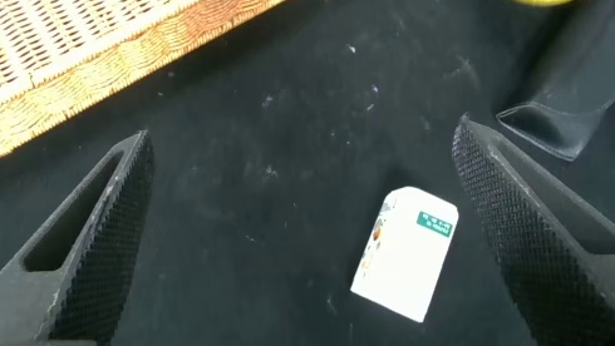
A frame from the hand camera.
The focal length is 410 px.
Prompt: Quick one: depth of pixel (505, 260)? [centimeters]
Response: 10.2 cm

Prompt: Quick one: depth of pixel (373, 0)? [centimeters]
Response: 33.9 cm

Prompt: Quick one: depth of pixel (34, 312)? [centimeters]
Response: 6.4 cm

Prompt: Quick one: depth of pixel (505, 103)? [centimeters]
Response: 34.0 cm

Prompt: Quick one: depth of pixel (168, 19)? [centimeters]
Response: 25.1 cm

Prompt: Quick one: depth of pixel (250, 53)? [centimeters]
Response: 31.6 cm

